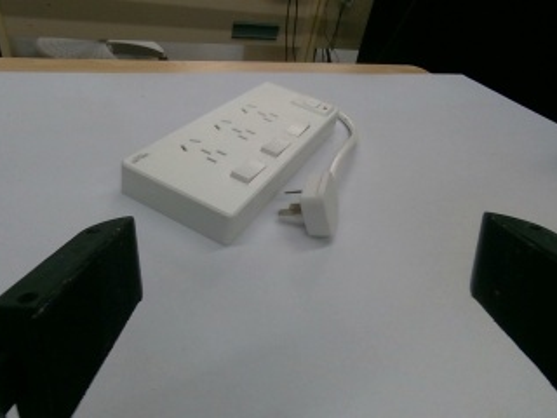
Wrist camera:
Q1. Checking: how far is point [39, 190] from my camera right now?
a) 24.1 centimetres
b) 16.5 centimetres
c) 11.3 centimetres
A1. a) 24.1 centimetres

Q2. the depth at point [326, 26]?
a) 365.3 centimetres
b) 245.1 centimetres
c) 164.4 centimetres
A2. c) 164.4 centimetres

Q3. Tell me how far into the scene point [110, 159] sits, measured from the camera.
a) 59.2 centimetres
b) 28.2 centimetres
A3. b) 28.2 centimetres

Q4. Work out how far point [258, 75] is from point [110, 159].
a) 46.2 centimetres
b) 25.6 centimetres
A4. b) 25.6 centimetres

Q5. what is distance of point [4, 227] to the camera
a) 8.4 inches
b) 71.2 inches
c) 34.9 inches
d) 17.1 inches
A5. a) 8.4 inches

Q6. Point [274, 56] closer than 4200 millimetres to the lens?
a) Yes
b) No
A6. a) Yes

